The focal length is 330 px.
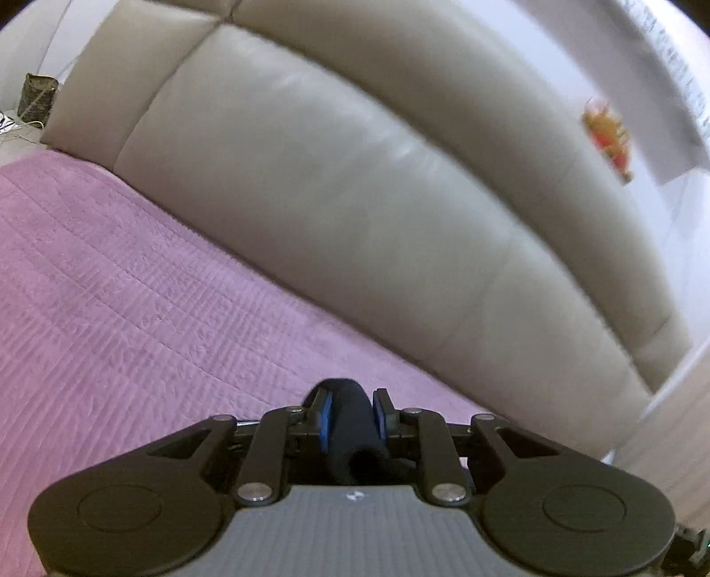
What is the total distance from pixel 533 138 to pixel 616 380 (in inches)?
26.60

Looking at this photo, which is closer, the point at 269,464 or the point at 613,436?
the point at 269,464

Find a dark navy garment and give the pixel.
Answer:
(355, 427)

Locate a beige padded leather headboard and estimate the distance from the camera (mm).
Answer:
(355, 178), 484 mm

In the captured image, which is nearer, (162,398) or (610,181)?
(162,398)

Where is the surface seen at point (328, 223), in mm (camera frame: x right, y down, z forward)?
(-45, -138, 509)

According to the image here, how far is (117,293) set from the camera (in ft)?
1.07

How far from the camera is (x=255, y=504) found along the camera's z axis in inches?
2.20

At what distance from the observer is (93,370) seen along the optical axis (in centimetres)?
24.5

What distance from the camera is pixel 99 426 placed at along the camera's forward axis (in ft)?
0.71

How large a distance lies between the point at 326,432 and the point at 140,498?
0.06 metres

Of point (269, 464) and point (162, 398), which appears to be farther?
point (162, 398)

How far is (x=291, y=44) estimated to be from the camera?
40.7 centimetres

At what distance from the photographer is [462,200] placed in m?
0.52

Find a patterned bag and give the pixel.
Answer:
(37, 98)

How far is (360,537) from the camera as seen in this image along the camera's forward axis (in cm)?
4.8

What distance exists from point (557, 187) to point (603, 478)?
0.64 metres

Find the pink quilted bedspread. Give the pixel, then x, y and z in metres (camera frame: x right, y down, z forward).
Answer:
(110,287), at (-0.303, -0.029, 0.324)

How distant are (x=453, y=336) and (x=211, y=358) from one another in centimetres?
41.9

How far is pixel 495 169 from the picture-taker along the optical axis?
1.679ft

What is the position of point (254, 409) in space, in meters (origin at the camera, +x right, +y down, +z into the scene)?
(-0.114, 0.109, 0.348)
